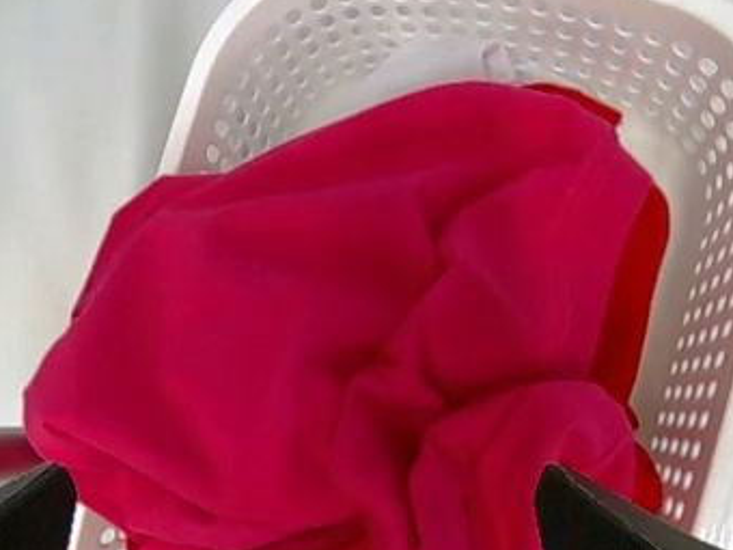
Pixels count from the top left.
1. Depth estimate for pixel <658, 406>, please. Answer in cm.
36.7
2. Depth estimate for pixel <251, 533>, please. Answer in cm.
26.9
3. Depth estimate for pixel <108, 331>, please. Answer in cm.
28.0
4. Depth estimate for pixel <227, 344>, please. Answer in cm.
26.9
5. Depth estimate for pixel <660, 456>, please. Answer in cm.
34.6
6. Depth estimate for pixel <662, 246>, please. Answer in cm.
34.3
7. Please verify whether the lens is less than 20 centimeters from pixel <680, 417>. Reply YES or NO.
NO
8. What's the 3D distance pixel <227, 344> to pixel <680, 417>? Answer in cm.
18.6
